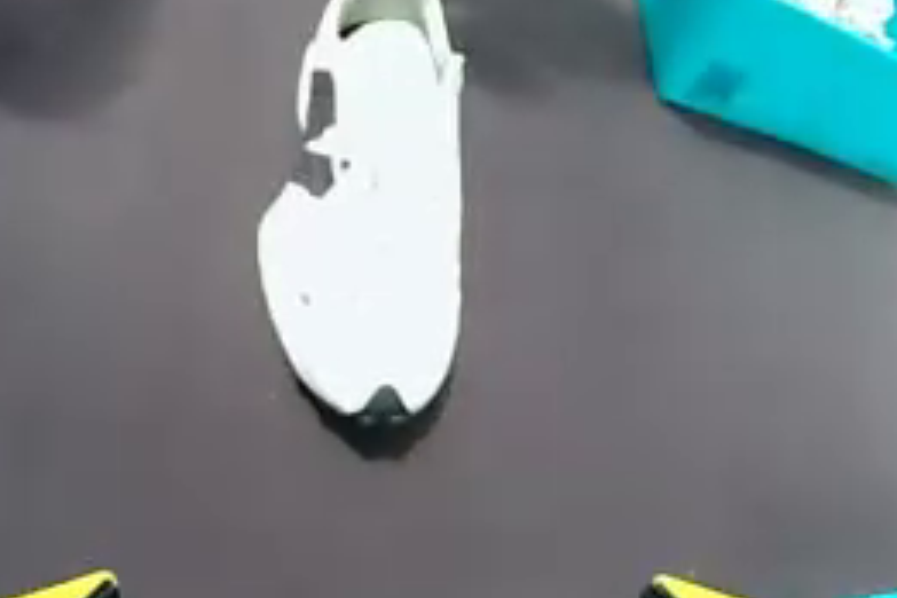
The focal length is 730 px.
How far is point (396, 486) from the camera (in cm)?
38.7
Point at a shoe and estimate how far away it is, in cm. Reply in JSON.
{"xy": [393, 190], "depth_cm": 35.8}
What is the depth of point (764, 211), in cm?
53.1
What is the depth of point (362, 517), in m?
0.377
